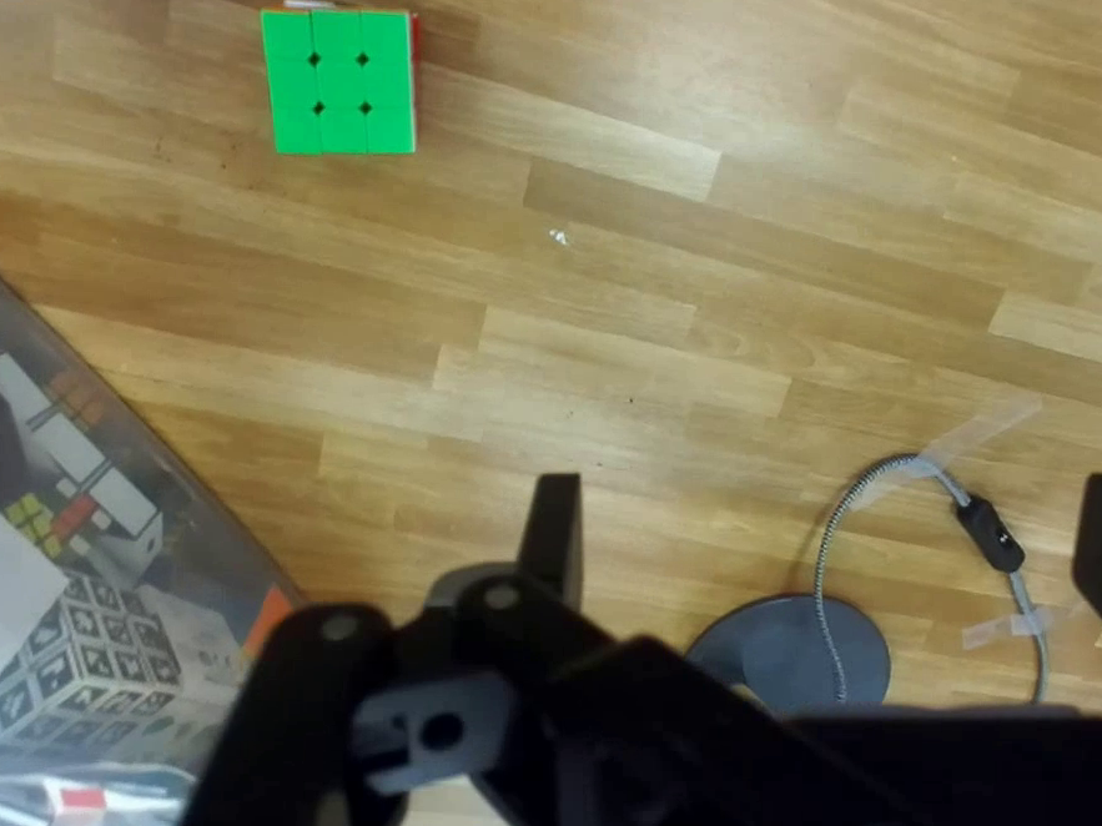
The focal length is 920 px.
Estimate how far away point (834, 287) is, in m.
0.511
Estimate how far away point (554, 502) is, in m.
0.145
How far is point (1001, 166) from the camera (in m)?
0.494
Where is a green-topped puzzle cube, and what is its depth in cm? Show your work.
Location: (338, 53)
Edges: (268, 82), (415, 80)
Size in pixels = √((415 − 268)² + (82 − 80)²) = 147 px
True size ≈ 5.8 cm
Depth = focal length × true size ÷ size in pixels = 920 × 5.8 ÷ 147 = 36.3 cm
